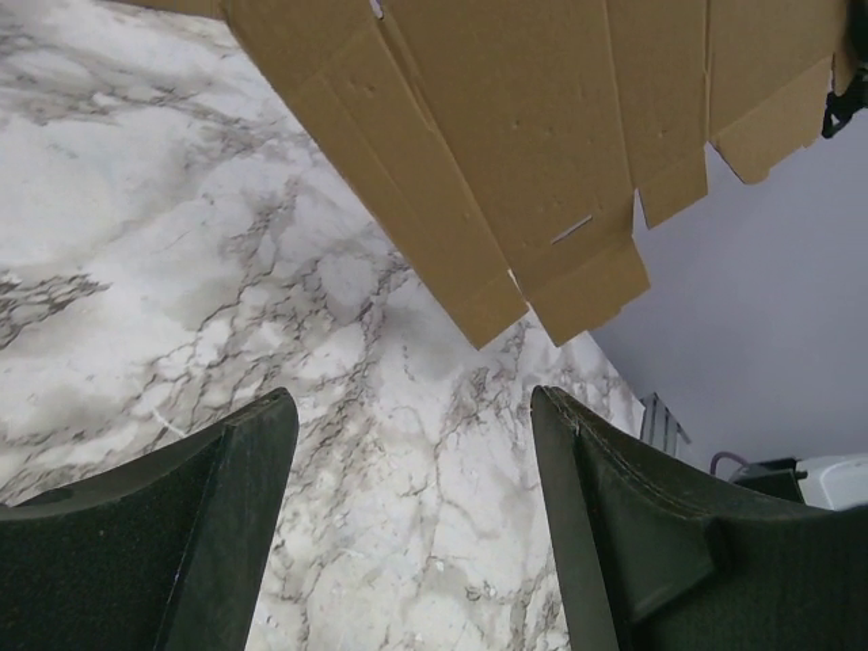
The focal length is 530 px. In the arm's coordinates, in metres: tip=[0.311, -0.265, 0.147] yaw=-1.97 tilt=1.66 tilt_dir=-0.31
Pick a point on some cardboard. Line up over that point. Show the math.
Cardboard: at (498, 129)
Spot straight below the gripper: (193, 555)
Offset right in the image ≈ 0.009 m
Offset up in the image ≈ 0.131 m
Image right, in the arm's axes = (cos(yaw), sin(yaw)) = (cos(-1.97), sin(-1.97)) = (-0.389, -0.921)
Image up, in the arm's axes = (-sin(yaw), cos(yaw)) = (0.921, -0.389)
Move = offset right * image right + offset up * image up = 0.009 * (-0.389, -0.921) + 0.131 * (0.921, -0.389) = (0.117, -0.059) m
Goal = tip + move = (0.311, -0.265) + (0.117, -0.059) = (0.428, -0.324) m
Distance to move = sqrt(0.117^2 + (-0.059)^2) = 0.131 m
Lined up already (within 0.02 m)? 0.131 >= 0.02, so no
